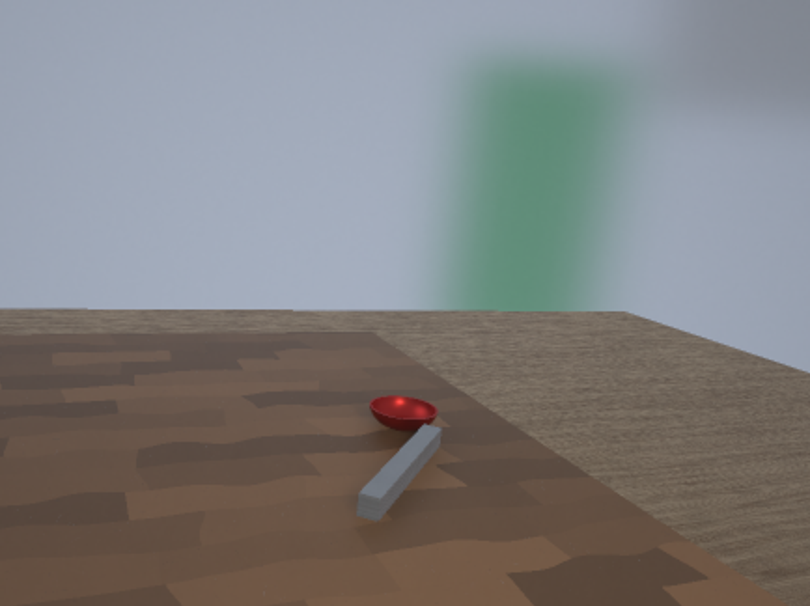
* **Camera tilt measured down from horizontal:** 11°
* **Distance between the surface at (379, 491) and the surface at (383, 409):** 11 inches
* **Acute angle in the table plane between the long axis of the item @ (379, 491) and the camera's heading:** 17°
